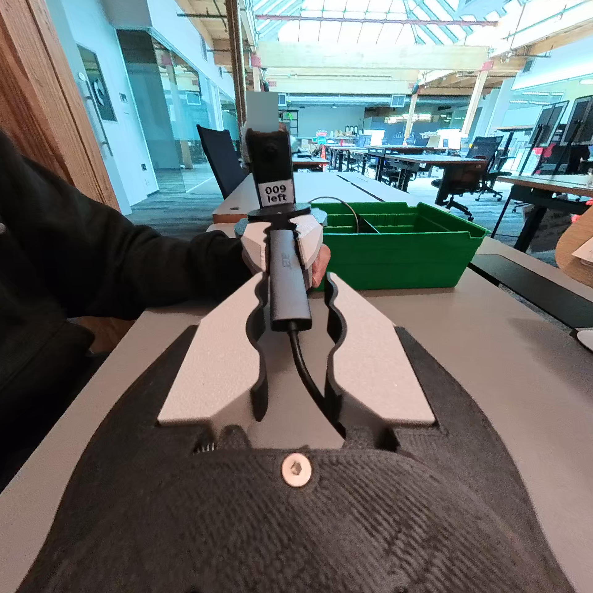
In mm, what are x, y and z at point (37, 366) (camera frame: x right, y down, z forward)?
(-261, 70, 250)

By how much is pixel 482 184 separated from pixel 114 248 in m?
5.413

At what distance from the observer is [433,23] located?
4726 mm

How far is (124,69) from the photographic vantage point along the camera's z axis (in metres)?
4.027

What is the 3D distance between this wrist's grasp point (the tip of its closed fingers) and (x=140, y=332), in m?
0.272

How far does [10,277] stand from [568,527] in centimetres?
52.5

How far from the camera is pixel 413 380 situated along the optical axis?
2.84 inches

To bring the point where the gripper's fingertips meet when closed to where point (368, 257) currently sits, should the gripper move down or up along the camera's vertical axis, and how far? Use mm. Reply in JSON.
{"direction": "up", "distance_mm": 45}

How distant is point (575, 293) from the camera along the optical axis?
416mm

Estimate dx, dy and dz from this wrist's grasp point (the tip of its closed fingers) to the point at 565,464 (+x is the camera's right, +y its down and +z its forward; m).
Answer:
(0.211, 0.147, 0.043)

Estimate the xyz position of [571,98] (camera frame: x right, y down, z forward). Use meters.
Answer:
(4.982, -3.587, 4.512)

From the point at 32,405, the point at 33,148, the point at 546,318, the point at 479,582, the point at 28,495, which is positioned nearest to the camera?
the point at 479,582

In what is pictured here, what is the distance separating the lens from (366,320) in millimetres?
95

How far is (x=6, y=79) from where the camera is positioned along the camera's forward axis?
521 mm

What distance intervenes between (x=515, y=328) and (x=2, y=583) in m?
0.518

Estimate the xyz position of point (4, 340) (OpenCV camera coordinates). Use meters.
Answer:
(-0.281, 0.043, 0.240)

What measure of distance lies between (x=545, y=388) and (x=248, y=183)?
1.344m

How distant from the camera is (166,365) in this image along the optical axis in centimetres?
7.7

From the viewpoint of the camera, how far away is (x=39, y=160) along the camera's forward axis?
59.7cm

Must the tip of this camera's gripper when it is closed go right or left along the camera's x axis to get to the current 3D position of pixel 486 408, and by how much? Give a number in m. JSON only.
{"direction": "right", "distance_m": 0.180}

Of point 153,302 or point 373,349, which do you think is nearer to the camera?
point 373,349

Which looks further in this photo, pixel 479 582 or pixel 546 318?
pixel 546 318

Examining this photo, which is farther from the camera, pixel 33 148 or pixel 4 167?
pixel 33 148

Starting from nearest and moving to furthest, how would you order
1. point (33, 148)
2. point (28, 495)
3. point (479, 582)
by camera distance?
point (479, 582) → point (28, 495) → point (33, 148)

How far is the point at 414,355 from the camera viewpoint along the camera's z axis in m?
0.080

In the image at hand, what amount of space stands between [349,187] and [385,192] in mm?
218

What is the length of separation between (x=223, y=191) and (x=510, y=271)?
1143 mm
